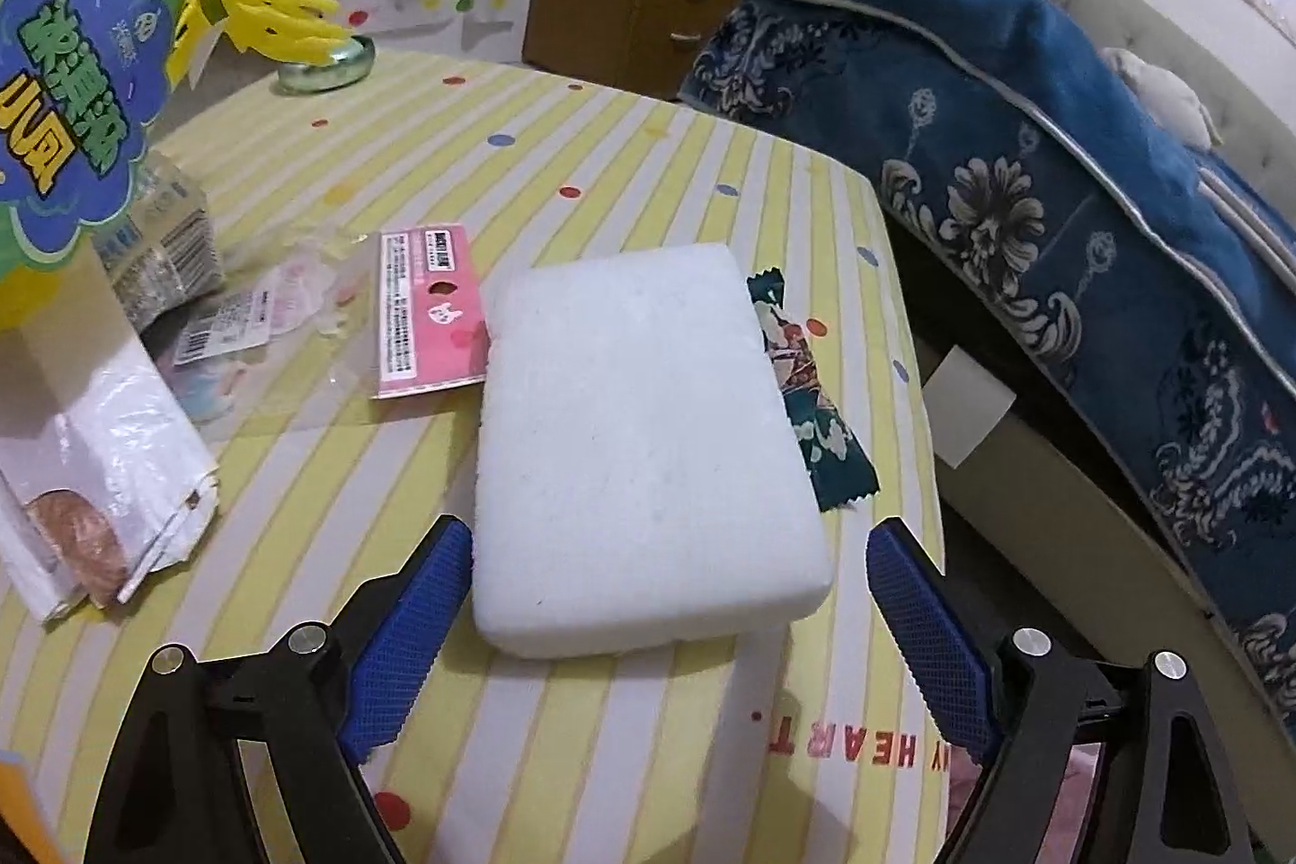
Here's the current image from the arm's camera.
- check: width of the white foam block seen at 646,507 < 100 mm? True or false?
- True
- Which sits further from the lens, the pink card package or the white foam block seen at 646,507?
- The pink card package
